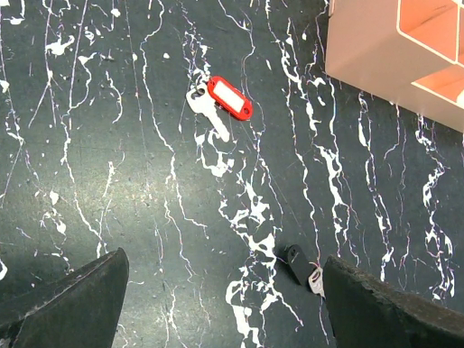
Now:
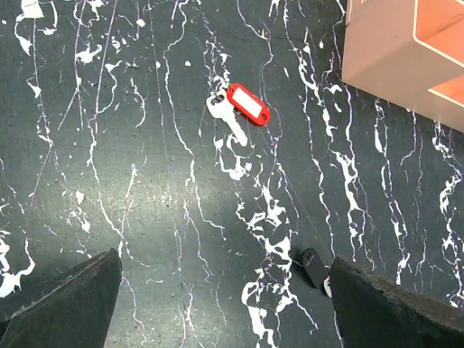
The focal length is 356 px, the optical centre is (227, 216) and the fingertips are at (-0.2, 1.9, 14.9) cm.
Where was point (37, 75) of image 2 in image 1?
[4, 68]
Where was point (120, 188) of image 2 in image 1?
[97, 188]
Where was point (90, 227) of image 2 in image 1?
[66, 229]
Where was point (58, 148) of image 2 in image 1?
[29, 146]
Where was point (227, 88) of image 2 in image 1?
[207, 81]
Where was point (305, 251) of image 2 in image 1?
[290, 247]
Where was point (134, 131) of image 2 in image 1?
[111, 127]
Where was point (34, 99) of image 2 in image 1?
[2, 94]
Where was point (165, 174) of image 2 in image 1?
[144, 172]
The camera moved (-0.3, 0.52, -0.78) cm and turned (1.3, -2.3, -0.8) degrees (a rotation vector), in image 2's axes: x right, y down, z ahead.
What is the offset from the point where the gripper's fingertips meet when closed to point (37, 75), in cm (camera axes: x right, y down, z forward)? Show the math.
Match in image 1: (4, 68)
Lens distortion: small
Without the rotation = (4, 68) rotated by (-1.3, 2.3, 0.8) degrees = (27, 78)
Shift in x = 27 - 37 = -10 px
Pixels from centre = 27 - 227 = -200 px
Depth = (focal length * move right - pixels from centre * move ahead) / shift = (356 * (-0.3) - (-200) * (-0.78)) / (-10) = (-106.8 - 156) / (-10) = -262.8 / (-10) = 26.3 cm
Right of the camera ≈ -14.3 cm
Down from the camera ≈ -10.6 cm
Offset = (right, down, depth) - fingertips = (-14.3, -10.6, 26.3) - (-0.2, 1.9, 14.9) = (-14.1, -12.5, 11.4) cm
Would the fingertips close on that exact spot? no
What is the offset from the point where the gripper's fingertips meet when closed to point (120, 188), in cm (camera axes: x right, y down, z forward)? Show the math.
Match in image 1: (97, 188)
Lens distortion: small
Without the rotation = (97, 188) rotated by (-1.3, 2.3, 0.8) degrees = (113, 195)
Shift in x = 113 - 120 = -7 px, too small to triangulate
Estimated depth ≈ 27.6 cm
Right of the camera = (x - centre x) * depth / focal length = (120 - 227) * 27.6 / 356 = -8.3 cm
Down from the camera = (y - centre y) * depth / focal length = (188 - 216) * 27.6 / 356 = -2.2 cm
Offset = (right, down, depth) - fingertips = (-8.3, -2.2, 27.6) - (-0.2, 1.9, 14.9) = (-8.1, -4.1, 12.7) cm
Would the fingertips close on that exact spot? no
